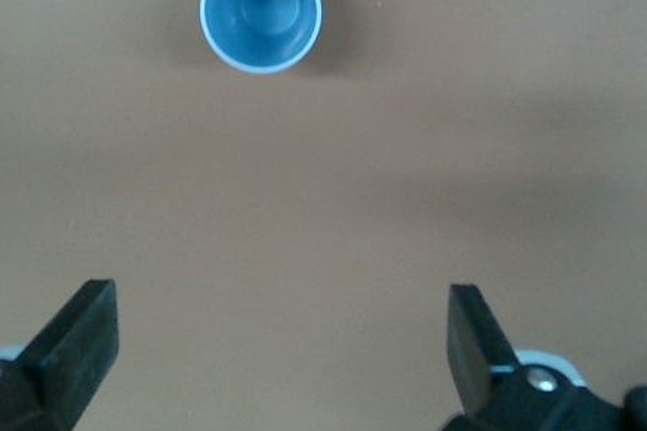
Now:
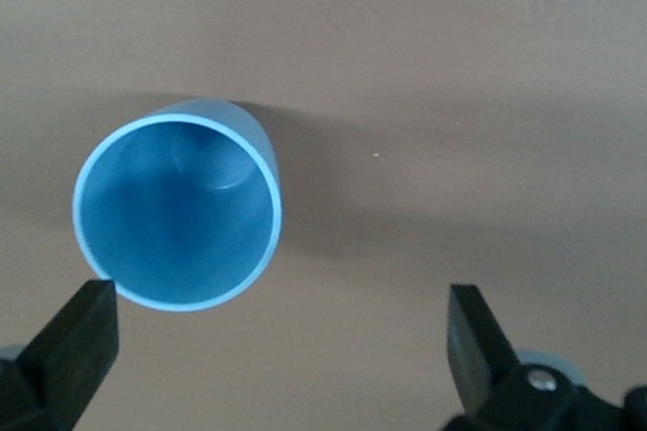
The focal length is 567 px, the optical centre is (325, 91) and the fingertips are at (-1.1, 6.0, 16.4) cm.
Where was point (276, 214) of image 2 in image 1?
[318, 18]
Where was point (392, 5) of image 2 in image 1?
out of view
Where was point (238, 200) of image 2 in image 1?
[288, 34]
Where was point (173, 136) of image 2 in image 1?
out of view
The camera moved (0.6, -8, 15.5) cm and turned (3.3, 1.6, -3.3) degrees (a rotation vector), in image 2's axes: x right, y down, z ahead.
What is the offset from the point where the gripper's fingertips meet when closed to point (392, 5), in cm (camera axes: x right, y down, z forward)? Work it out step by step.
In image 1: out of view, so can't triangulate
Depth ≈ 30.9 cm
Right of the camera = (x − centre x) × depth / focal length = (392 − 325) × 30.9 / 567 = 3.7 cm
Down from the camera = (y − centre y) × depth / focal length = (5 − 91) × 30.9 / 567 = -4.7 cm
From the fingertips = (right, down, depth) − fingertips = (3.7, -4.7, 30.9) − (-1.1, 6.0, 16.4) = (4.8, -10.7, 14.5) cm
Between the fingers? no
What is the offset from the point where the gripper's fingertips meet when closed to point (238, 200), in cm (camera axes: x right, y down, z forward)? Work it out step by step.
In image 1: (288, 34)
Lens distortion: small
With the camera's turn undone = (288, 34) rotated by (-3.3, -1.6, 3.3) degrees = (275, 64)
Shift in y = 64 − 200 = -136 px
Pixels from centre = 64 − 91 = -27 px
Depth = (focal length × move down − pixels from centre × move ahead) / shift = (567 × (-8) − (-27) × 15.5) / (-136) = (-4536 − (-418.5)) / (-136) = -4117.5 / (-136) = 30.3 cm
Right of the camera = (x − centre x) × depth / focal length = (238 − 325) × 30.3 / 567 = -4.6 cm
Down from the camera = (y − centre y) × depth / focal length = (200 − 91) × 30.3 / 567 = 5.8 cm
From the fingertips = (right, down, depth) − fingertips = (-4.6, 5.8, 30.3) − (-1.1, 6.0, 16.4) = (-3.5, -0.2, 13.9) cm
Between the fingers? no
